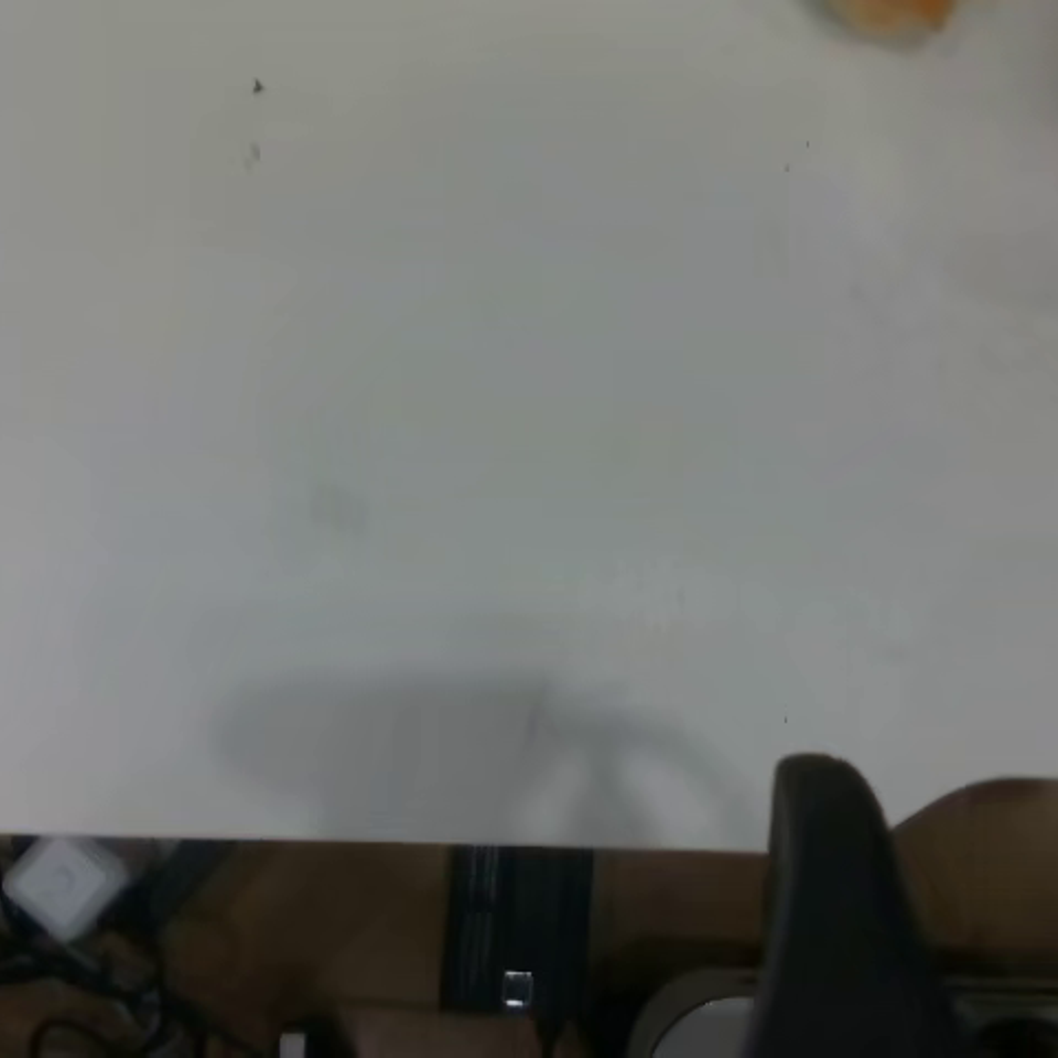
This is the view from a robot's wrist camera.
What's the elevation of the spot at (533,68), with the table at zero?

about 0.0 cm

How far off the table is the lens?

about 41.0 cm

